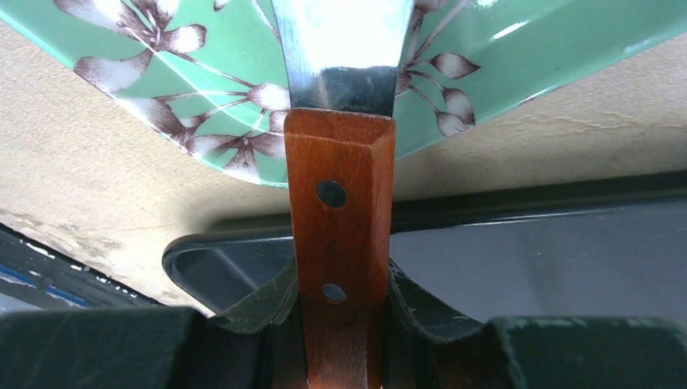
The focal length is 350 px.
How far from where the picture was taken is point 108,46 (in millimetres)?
103

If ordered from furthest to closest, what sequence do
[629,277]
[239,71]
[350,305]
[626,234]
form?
1. [629,277]
2. [626,234]
3. [239,71]
4. [350,305]

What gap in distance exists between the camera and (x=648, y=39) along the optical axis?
0.087 meters

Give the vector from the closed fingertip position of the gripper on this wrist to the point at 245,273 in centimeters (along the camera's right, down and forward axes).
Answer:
(-6.1, 1.8, 6.3)

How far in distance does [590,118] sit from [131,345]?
13.6 centimetres

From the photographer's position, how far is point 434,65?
0.337 ft

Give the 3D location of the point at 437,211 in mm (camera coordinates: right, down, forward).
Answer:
(37, 5, 150)

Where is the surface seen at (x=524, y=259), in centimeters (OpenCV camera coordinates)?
(9.0, 3.1, 18.0)

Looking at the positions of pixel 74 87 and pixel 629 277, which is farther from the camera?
pixel 629 277

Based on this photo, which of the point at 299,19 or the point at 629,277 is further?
the point at 629,277

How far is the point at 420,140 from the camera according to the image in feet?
0.377

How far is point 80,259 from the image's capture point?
24.7 cm

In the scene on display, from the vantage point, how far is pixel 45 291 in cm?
28.0

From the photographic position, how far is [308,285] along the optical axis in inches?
3.67

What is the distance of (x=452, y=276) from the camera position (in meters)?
0.202

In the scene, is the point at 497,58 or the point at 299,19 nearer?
the point at 299,19

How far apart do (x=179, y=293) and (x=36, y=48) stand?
0.199m

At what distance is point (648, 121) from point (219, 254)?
199 mm

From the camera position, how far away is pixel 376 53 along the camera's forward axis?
0.068 meters

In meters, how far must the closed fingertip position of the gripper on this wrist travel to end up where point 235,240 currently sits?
0.058

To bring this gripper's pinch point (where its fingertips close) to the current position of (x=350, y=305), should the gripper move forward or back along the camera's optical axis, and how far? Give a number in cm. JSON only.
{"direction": "back", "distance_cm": 5.6}

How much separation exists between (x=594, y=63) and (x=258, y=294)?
0.352 feet

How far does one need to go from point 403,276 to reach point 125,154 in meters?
0.133

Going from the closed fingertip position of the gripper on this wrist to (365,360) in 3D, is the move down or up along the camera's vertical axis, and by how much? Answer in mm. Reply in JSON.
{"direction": "down", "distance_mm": 20}

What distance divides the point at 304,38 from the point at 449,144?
78 mm

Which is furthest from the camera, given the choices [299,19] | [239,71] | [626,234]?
[626,234]

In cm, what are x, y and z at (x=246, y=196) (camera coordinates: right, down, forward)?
(-5.0, -0.1, 16.9)
